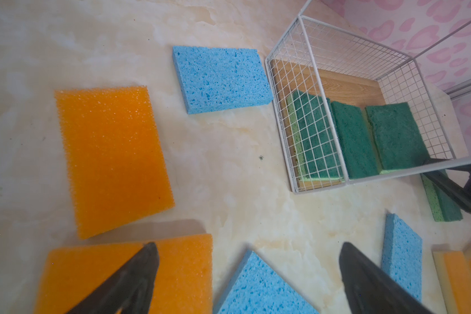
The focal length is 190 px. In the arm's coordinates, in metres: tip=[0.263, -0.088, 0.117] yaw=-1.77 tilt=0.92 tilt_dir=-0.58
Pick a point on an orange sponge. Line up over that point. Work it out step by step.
Orange sponge: pixel (183, 268)
Spot straight below the gripper: (200, 241)
Error right in the picture ~ -0.013 m
Error up in the picture ~ -0.019 m
Picture right, in the arm's axes = (cos(yaw), sin(yaw)) = (cos(-1.77), sin(-1.77)) = (-0.198, -0.980)
Picture up, in the arm's axes = (-sin(yaw), cos(yaw)) = (0.980, -0.198)
Move = error right * picture right + error up * picture up = -0.013 * (-0.198, -0.980) + (-0.019) * (0.980, -0.198) = (-0.016, 0.017) m
Target = tip + move = (0.263, -0.088) + (-0.016, 0.017) = (0.247, -0.071) m
Length of the move = sqrt((-0.016)**2 + 0.017**2) = 0.023 m
Lined up already (within 0.02 m)? 0.023 >= 0.02, so no
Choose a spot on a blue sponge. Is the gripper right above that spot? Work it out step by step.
Blue sponge: pixel (261, 292)
Spot straight below the gripper: (200, 241)
Error right in the picture ~ 0.065 m
Error up in the picture ~ -0.046 m
Picture right, in the arm's axes = (cos(yaw), sin(yaw)) = (cos(-1.77), sin(-1.77)) = (-0.198, -0.980)
Picture up, in the arm's axes = (-sin(yaw), cos(yaw)) = (0.980, -0.198)
Move = error right * picture right + error up * picture up = 0.065 * (-0.198, -0.980) + (-0.046) * (0.980, -0.198) = (-0.058, -0.055) m
Target = tip + move = (0.263, -0.088) + (-0.058, -0.055) = (0.205, -0.143) m
Length of the move = sqrt((-0.058)**2 + (-0.055)**2) = 0.080 m
Lined up (within 0.02 m)? 0.080 >= 0.02, so no
